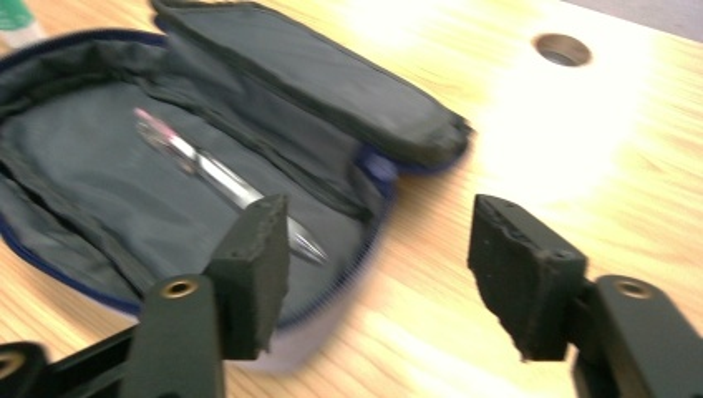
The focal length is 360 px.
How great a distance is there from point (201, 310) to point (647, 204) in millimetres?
254

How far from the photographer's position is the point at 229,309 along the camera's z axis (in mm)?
70

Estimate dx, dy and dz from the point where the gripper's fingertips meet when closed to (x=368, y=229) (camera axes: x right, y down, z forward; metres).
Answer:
(0.000, 0.009, 0.063)

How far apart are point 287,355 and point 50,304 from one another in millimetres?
112

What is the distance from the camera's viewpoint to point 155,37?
22.3 centimetres

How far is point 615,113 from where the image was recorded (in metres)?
0.258

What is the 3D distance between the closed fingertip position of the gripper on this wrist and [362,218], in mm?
71

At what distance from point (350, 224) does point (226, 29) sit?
15.0cm

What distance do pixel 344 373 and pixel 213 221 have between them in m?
0.097

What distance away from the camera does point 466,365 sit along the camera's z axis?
0.519 ft

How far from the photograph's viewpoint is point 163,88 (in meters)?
0.231

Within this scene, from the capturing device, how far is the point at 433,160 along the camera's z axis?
17.0 cm

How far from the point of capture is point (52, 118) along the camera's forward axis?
0.203m

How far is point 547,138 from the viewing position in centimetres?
24.0

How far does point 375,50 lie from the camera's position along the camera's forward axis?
286 mm

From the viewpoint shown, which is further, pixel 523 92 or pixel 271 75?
pixel 523 92

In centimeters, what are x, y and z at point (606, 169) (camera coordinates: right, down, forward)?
(16.2, -1.8, 22.7)

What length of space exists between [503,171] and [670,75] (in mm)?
193

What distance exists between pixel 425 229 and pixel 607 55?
0.804ft

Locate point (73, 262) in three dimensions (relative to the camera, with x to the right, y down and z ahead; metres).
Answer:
(-0.124, 0.029, 0.160)

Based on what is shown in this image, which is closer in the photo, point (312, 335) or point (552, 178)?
point (312, 335)

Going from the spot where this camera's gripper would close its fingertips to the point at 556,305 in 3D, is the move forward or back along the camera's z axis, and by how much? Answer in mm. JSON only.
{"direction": "back", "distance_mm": 44}

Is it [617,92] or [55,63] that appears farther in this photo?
[617,92]

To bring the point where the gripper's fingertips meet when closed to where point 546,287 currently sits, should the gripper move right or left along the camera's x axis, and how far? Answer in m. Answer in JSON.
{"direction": "right", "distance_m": 0.028}

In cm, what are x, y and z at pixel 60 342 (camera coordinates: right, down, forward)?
(-12.6, 6.2, 15.5)

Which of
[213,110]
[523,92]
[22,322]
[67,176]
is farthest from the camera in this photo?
[523,92]

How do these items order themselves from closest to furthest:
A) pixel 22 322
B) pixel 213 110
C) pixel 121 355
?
pixel 121 355
pixel 22 322
pixel 213 110
